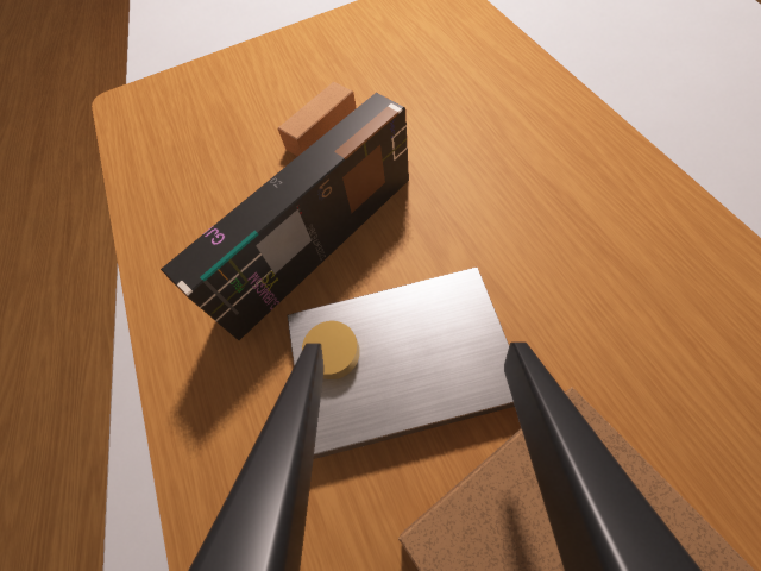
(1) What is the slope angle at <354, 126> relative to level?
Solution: approximately 0°
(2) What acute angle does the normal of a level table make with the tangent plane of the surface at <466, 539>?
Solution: approximately 90°
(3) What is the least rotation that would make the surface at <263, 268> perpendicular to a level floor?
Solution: approximately 0°
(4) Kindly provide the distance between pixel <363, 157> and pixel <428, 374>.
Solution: approximately 0.13 m
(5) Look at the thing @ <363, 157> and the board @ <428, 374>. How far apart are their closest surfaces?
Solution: approximately 0.02 m
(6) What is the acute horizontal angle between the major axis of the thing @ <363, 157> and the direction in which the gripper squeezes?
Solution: approximately 47°
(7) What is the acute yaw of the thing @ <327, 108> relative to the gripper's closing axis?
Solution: approximately 50°
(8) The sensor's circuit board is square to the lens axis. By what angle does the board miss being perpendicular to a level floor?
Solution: approximately 62°
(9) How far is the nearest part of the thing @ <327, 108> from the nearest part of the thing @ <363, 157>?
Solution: approximately 0.06 m
